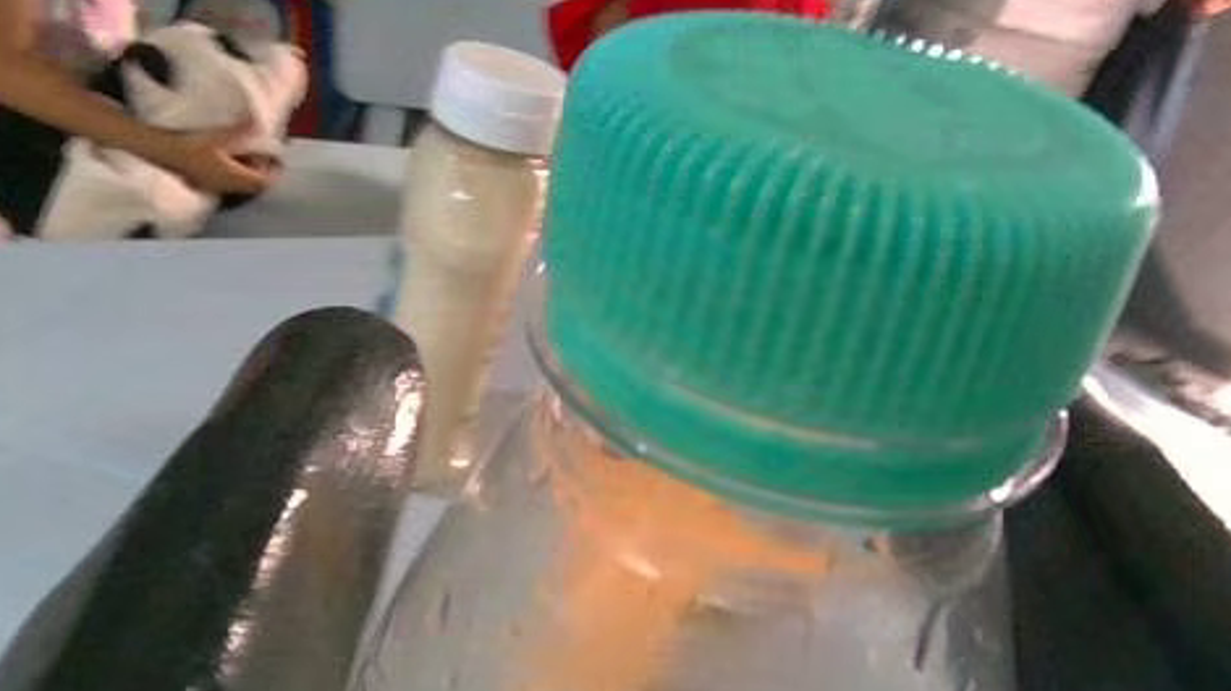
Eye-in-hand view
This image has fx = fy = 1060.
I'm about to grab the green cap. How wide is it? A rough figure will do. I'd estimate 3 cm.
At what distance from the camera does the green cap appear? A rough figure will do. Its depth is about 6 cm.
